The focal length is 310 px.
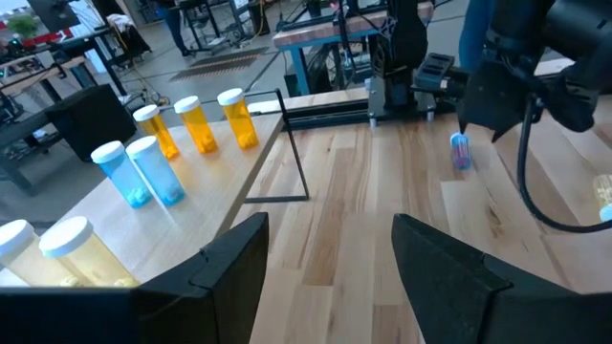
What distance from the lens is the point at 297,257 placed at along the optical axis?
0.40 meters

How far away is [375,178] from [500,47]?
24.2cm

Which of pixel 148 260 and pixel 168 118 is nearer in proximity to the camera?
pixel 148 260

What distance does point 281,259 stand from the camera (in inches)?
15.68

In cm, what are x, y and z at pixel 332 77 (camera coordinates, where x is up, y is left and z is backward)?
(76.6, -19.3, -245.5)

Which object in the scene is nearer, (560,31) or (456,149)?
(560,31)

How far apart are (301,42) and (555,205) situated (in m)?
1.46

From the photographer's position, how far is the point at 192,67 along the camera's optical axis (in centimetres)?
460.3

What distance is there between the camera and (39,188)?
9.076 ft

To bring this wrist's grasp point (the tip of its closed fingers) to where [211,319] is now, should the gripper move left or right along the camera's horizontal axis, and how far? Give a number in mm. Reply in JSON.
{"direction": "left", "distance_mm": 27}

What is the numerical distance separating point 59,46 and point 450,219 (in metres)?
4.08

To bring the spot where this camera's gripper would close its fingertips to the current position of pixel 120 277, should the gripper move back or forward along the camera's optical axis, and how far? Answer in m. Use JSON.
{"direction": "forward", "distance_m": 0.097}

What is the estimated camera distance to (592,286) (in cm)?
28.4

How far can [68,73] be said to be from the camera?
130.96 inches

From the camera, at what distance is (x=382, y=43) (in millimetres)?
539

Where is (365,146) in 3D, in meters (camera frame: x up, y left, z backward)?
(0.050, -0.105, -0.562)

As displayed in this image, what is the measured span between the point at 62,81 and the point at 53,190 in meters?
1.38

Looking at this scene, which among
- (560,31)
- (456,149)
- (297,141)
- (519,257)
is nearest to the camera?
(560,31)

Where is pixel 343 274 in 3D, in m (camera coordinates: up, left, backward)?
(-0.116, -0.041, -0.358)

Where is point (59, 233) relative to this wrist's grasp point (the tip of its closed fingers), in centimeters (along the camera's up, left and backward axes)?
(-1.6, 15.7, -7.1)

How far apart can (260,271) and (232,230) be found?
0.60 inches

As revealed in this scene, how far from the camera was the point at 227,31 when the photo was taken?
5119 mm

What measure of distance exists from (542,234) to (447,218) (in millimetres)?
98

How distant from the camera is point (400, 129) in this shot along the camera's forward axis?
58.3 cm

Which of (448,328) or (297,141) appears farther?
(297,141)

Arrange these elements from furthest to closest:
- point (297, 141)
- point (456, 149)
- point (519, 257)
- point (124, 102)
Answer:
point (124, 102)
point (297, 141)
point (456, 149)
point (519, 257)

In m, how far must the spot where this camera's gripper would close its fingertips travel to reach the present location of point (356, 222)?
0.32
